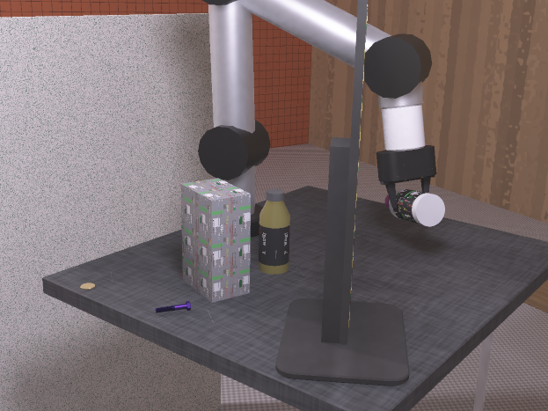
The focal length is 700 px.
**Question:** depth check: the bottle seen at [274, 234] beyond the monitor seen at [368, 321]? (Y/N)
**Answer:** Y

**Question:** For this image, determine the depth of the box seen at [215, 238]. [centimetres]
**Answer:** About 105.3 cm

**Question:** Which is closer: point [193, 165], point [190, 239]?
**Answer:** Point [190, 239]

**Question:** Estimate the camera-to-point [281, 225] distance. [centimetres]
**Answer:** About 116.7 cm

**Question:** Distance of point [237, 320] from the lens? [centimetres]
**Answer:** About 102.7 cm

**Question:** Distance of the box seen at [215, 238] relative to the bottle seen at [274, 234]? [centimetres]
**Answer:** About 14.4 cm

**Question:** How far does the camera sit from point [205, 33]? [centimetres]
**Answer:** About 175.5 cm

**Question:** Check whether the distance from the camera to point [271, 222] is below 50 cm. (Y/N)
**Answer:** N

